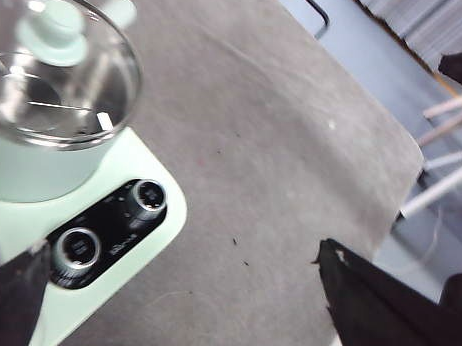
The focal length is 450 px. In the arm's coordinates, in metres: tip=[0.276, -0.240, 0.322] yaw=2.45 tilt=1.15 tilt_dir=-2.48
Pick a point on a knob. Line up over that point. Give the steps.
Knob: at (78, 246)
Spot straight below the gripper: below the image
Error right in the image ≈ 0.008 m
Error up in the image ≈ 0.118 m
Image right, in the arm's axes = (cos(yaw), sin(yaw)) = (cos(2.45), sin(2.45)) = (-0.770, 0.638)
Image up, in the arm's axes = (-sin(yaw), cos(yaw)) = (-0.638, -0.770)
Move = error right * image right + error up * image up = 0.008 * (-0.770, 0.638) + 0.118 * (-0.638, -0.770) = (-0.081, -0.086) m
Target = tip + move = (0.276, -0.240) + (-0.081, -0.086) = (0.195, -0.326) m
Distance to move = sqrt((-0.081)^2 + (-0.086)^2) = 0.118 m
Lined up before the move (within 0.02 m)? 0.118 >= 0.02, so no
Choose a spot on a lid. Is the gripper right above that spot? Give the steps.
Lid: at (53, 63)
Spot straight below the gripper: below the image
Error right in the image ≈ -0.048 m
Error up in the image ≈ 0.199 m
Image right, in the arm's axes = (cos(yaw), sin(yaw)) = (cos(2.45), sin(2.45)) = (-0.770, 0.638)
Image up, in the arm's axes = (-sin(yaw), cos(yaw)) = (-0.638, -0.770)
Move = error right * image right + error up * image up = -0.048 * (-0.770, 0.638) + 0.199 * (-0.638, -0.770) = (-0.090, -0.184) m
Target = tip + move = (0.276, -0.240) + (-0.090, -0.184) = (0.186, -0.424) m
Distance to move = sqrt((-0.090)^2 + (-0.184)^2) = 0.205 m
Lined up (within 0.02 m)? 0.205 >= 0.02, so no
